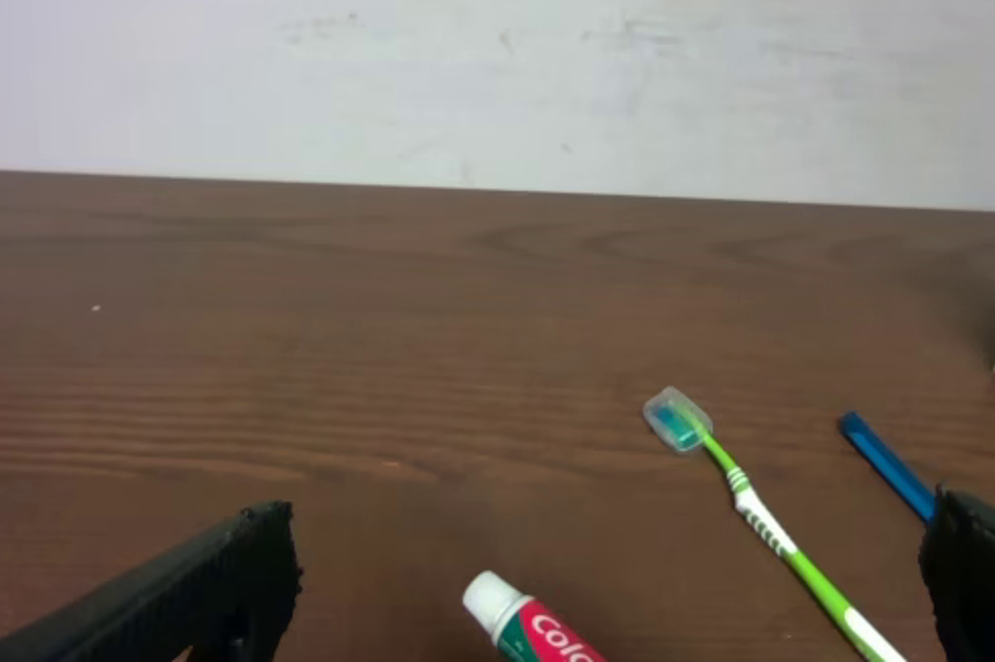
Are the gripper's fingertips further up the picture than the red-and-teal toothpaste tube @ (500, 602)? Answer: yes
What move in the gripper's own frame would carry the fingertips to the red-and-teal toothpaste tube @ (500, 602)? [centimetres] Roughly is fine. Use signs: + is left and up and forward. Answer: [4, -14, 10]
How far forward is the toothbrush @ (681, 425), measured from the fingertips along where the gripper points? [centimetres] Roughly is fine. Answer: 21
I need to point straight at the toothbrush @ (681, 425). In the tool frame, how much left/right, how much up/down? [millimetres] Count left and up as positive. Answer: [-44, -140]
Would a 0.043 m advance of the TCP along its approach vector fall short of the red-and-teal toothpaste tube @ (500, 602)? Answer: yes
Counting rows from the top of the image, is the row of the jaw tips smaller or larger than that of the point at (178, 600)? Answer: smaller
